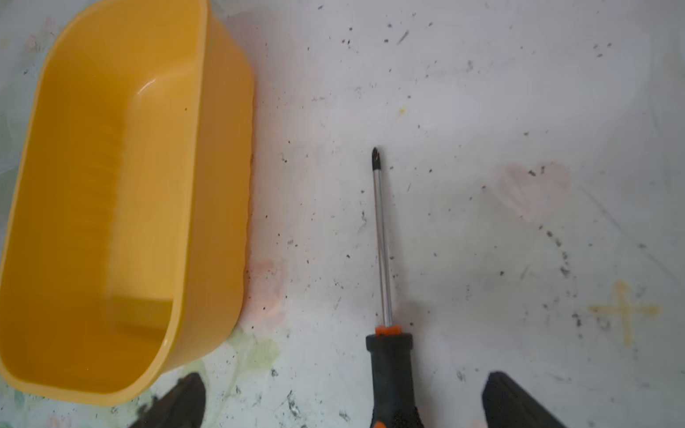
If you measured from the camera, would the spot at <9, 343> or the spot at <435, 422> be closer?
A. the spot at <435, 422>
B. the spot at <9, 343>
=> A
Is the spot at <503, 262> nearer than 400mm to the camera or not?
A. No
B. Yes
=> B
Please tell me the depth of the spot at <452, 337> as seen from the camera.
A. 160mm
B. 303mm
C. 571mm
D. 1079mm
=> A
